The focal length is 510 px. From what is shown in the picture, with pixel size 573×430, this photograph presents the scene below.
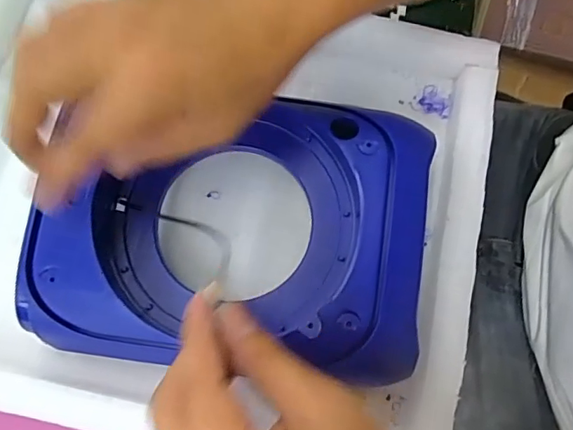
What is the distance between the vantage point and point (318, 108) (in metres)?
0.304

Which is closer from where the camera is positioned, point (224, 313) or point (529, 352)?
point (224, 313)

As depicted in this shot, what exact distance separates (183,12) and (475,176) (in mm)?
197

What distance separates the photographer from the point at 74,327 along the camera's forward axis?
277mm

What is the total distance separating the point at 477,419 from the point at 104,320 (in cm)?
31.4

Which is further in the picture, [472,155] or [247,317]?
[472,155]

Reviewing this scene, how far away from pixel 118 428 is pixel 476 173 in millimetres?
257

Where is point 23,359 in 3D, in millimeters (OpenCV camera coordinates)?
(-160, 88, 314)

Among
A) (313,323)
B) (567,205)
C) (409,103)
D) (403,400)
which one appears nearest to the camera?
(313,323)

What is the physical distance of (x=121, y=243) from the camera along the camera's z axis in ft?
0.996

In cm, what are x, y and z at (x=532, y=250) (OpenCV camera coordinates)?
(20.9, 3.0, 42.7)

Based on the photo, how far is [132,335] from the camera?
276 millimetres

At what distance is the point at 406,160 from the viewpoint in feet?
0.985

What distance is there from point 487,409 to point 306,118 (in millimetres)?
296

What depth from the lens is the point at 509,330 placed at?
1.438 ft

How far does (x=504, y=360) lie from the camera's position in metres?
0.433

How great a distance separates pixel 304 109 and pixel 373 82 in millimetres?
74

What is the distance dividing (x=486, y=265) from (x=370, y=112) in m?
0.220

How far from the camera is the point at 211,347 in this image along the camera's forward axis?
0.215 m

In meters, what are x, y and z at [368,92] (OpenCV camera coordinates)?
(0.058, -0.086, 0.353)

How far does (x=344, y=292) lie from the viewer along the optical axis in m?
0.273

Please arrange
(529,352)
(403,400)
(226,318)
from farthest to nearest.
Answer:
(529,352), (403,400), (226,318)

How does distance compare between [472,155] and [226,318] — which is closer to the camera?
[226,318]
